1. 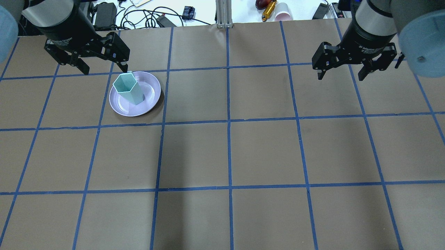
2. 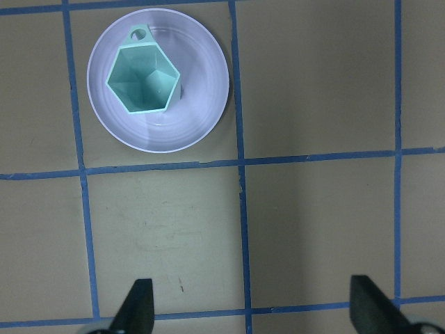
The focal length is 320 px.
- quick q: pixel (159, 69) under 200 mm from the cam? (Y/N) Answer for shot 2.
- N
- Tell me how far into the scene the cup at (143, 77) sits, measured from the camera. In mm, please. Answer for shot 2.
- 467 mm
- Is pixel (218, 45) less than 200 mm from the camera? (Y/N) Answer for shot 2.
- N
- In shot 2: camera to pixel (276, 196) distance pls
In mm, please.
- 498 mm
